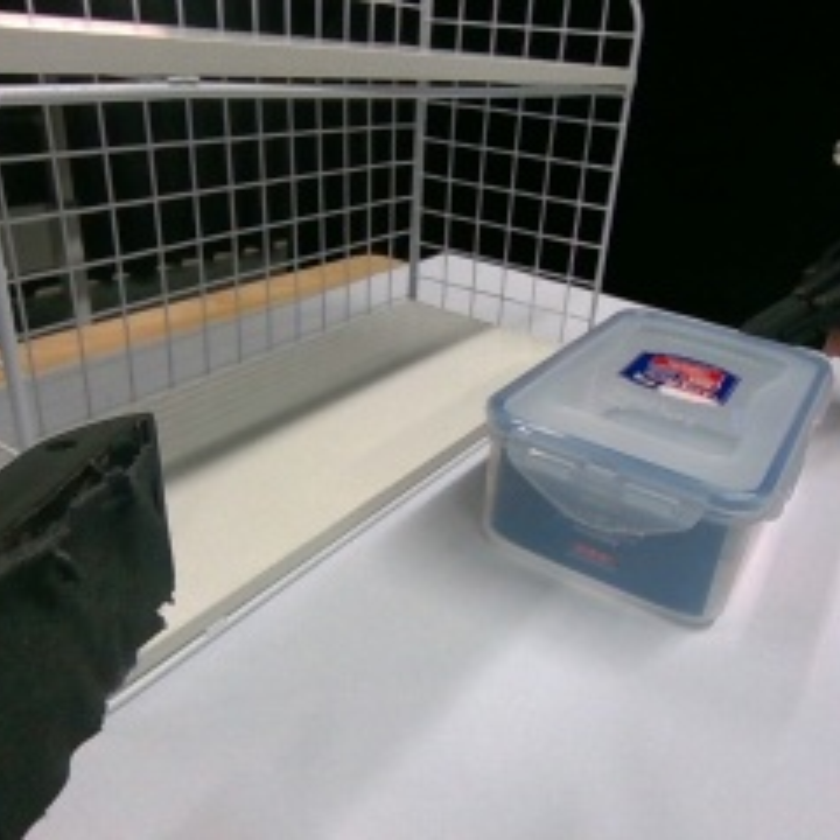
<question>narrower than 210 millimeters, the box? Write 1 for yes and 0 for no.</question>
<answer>1</answer>
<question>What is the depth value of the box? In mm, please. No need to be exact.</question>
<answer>Approx. 300 millimeters</answer>
